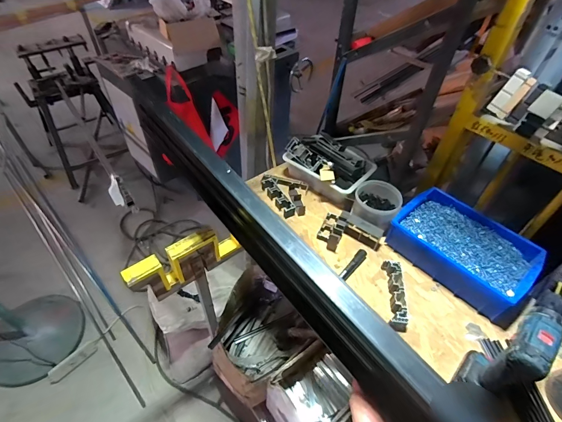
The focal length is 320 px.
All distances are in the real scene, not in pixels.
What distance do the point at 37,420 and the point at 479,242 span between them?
1.870 metres

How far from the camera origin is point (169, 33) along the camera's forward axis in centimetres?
141.5

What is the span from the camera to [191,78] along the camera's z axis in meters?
1.571

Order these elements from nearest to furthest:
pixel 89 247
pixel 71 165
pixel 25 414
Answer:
1. pixel 25 414
2. pixel 89 247
3. pixel 71 165

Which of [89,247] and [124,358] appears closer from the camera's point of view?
[124,358]

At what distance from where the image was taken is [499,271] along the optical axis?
71.6cm

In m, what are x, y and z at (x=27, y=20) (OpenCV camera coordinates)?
(-1.527, -1.148, 1.923)

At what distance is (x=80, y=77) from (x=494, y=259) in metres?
2.609

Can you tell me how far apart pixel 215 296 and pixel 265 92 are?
952 millimetres

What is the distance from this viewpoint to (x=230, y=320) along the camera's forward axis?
1264 mm

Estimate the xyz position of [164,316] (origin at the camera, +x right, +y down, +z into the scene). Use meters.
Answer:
(-0.502, 0.453, 1.371)

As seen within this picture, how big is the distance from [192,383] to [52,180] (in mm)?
1939

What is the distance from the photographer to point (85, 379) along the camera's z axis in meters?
1.491

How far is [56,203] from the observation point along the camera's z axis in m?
2.255

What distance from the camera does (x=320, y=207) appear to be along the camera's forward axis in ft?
2.979

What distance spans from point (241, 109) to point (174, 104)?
63.8cm

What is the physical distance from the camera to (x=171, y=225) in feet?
7.179

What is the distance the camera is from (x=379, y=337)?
409mm

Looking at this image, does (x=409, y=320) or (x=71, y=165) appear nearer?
(x=409, y=320)

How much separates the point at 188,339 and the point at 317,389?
668 mm

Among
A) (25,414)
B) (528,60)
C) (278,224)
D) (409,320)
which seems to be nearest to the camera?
(278,224)

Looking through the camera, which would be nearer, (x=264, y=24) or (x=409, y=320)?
(x=409, y=320)

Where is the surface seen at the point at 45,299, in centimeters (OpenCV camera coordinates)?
(-114.1, 42.8, 154.1)
